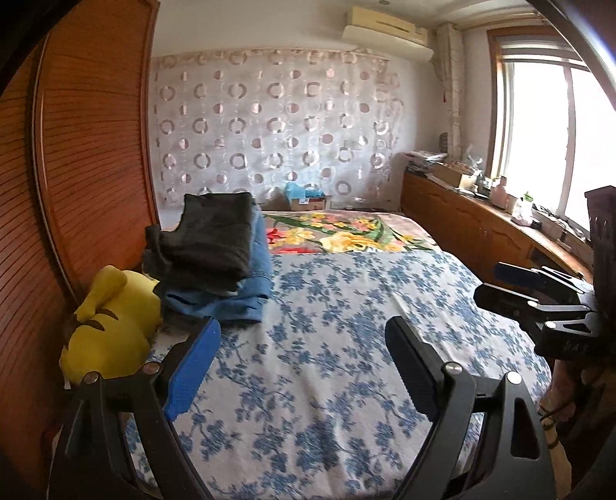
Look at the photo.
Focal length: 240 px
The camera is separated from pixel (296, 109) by 1.6 metres.
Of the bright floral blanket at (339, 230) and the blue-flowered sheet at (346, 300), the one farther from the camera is the bright floral blanket.
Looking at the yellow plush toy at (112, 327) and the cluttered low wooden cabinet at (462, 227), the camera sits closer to the yellow plush toy.
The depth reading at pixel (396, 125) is 1.8 metres.
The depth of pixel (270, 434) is 0.2 metres.
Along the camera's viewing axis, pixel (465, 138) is 1.5 metres out.
